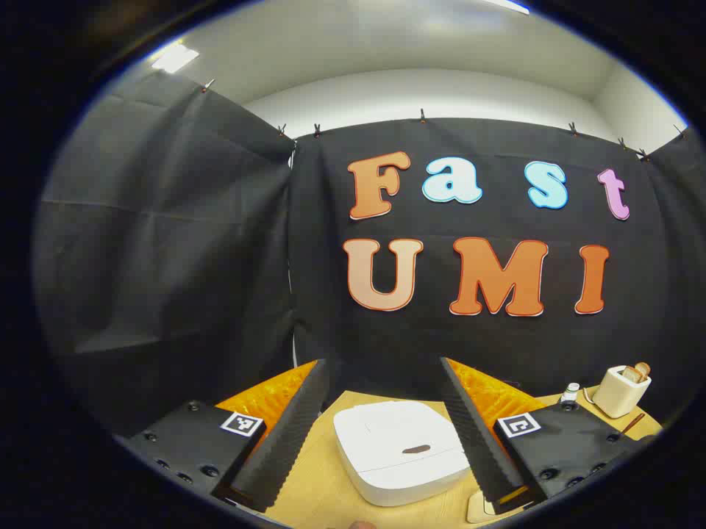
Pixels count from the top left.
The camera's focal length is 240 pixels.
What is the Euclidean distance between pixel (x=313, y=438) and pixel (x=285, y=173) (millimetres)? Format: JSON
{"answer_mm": 1254}
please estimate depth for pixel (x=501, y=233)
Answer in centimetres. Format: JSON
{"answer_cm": 69.9}
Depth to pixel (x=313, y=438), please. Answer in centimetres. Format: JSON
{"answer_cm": 50.8}
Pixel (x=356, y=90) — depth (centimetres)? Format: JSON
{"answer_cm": 90.3}
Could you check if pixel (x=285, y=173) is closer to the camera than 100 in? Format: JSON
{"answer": true}
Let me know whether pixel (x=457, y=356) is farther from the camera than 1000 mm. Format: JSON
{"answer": false}
